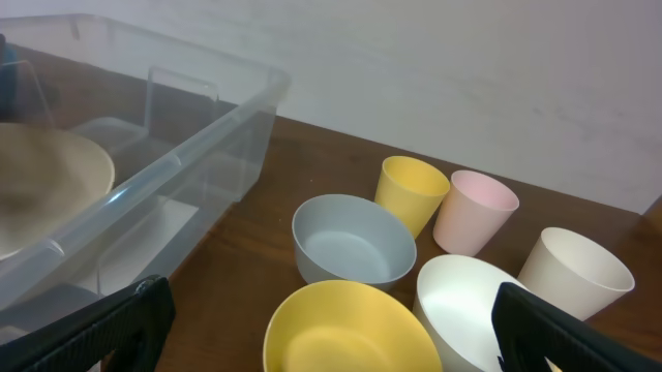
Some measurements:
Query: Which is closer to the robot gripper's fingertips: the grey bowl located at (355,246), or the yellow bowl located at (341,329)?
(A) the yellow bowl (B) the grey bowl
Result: A
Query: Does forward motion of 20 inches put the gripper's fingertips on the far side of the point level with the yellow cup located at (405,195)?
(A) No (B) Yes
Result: B
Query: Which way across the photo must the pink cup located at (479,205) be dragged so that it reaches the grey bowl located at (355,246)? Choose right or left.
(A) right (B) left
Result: B
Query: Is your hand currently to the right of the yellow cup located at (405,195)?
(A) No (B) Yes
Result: A
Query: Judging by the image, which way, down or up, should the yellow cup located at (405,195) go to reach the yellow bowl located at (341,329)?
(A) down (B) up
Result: A
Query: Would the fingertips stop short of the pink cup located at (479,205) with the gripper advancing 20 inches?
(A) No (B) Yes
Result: A
